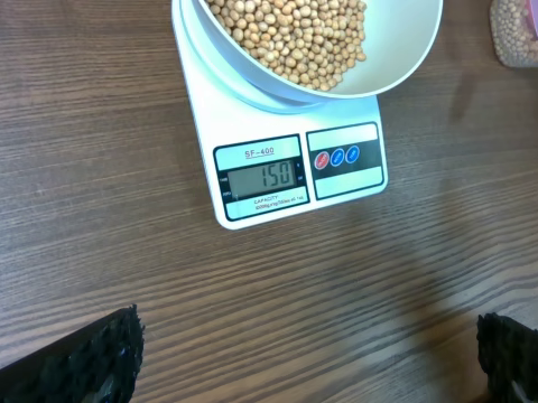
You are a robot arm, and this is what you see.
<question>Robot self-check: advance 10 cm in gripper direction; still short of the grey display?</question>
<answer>Yep</answer>
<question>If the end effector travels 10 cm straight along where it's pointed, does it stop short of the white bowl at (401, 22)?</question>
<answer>Yep</answer>
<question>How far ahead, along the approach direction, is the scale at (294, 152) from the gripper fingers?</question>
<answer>Roughly 20.0 cm</answer>
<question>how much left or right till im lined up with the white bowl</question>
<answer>Right by 6.0 cm</answer>
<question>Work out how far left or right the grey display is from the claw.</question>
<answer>Left by 3.9 cm</answer>
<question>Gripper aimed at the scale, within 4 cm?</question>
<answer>Yep</answer>
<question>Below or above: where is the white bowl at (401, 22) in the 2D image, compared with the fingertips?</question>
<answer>Above</answer>
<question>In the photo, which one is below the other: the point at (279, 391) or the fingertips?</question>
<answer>The point at (279, 391)</answer>
